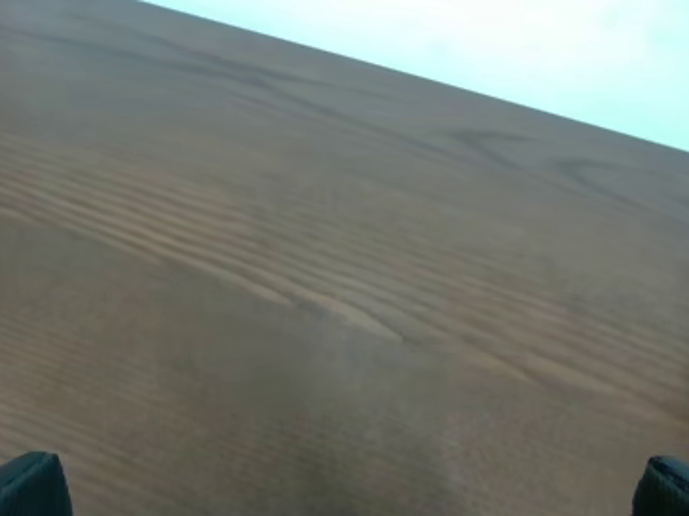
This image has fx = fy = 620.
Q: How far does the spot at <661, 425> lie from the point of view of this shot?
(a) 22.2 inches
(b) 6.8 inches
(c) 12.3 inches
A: (c) 12.3 inches
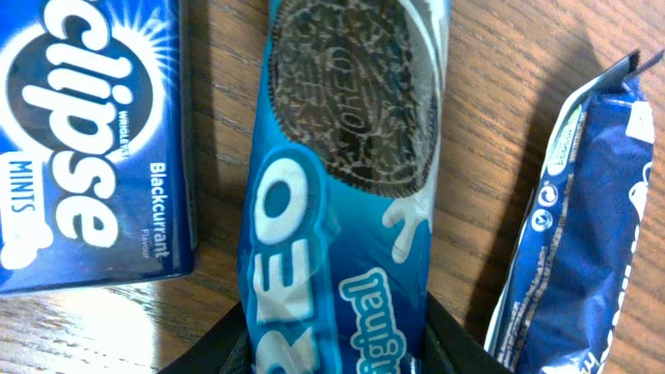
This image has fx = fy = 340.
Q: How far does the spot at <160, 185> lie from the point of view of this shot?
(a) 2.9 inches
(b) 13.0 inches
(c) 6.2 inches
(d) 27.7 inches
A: (a) 2.9 inches
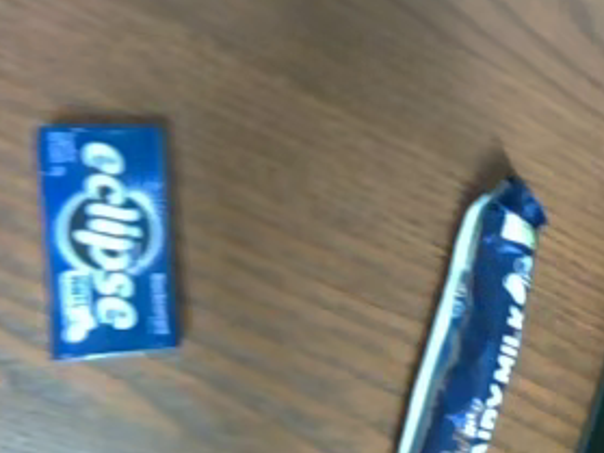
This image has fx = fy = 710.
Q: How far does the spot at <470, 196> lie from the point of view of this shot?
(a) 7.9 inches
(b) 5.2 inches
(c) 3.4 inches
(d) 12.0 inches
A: (d) 12.0 inches
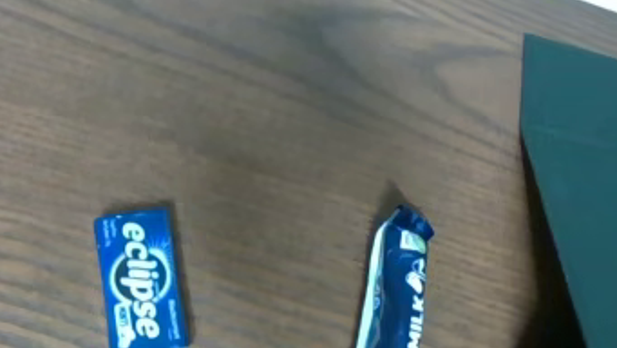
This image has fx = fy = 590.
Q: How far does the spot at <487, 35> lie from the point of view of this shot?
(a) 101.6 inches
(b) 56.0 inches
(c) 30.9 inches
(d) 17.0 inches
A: (d) 17.0 inches
